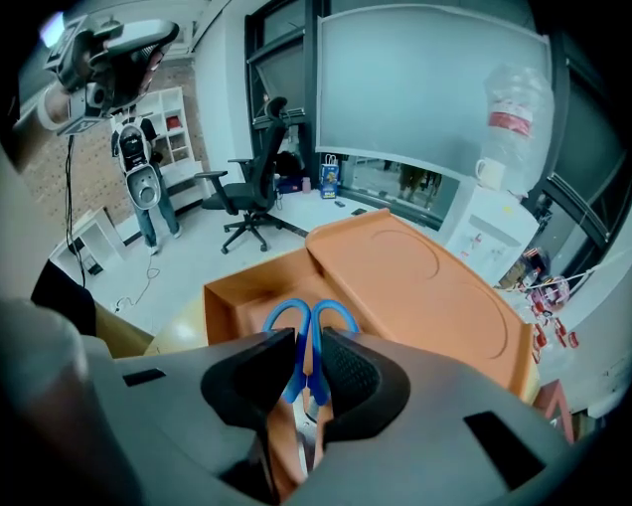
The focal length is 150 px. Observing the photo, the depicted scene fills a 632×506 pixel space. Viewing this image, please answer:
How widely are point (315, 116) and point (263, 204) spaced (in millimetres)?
850

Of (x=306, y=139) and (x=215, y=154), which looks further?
(x=215, y=154)

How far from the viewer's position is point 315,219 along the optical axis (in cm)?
117.1

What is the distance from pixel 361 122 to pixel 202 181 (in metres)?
2.21

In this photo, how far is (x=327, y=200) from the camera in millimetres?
1239

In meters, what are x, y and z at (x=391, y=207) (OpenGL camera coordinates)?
(0.598, 0.365, -1.107)

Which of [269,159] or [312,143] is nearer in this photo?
[269,159]

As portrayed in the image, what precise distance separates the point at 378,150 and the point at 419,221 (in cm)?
60.9

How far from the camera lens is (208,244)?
1.39m

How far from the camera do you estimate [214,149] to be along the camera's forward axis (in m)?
1.63

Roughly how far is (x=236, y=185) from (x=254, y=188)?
0.40 meters

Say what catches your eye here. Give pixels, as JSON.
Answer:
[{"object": "scissors", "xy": [286, 305]}, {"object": "open orange box", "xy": [234, 297]}]

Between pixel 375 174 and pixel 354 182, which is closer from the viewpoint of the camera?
pixel 375 174

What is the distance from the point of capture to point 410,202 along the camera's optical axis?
1118 millimetres

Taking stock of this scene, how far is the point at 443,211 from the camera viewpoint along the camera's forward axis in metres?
0.97

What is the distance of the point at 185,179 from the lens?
4.828 ft

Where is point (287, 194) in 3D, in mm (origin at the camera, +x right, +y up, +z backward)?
(-268, 559, -1369)

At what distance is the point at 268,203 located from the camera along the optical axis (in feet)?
3.79
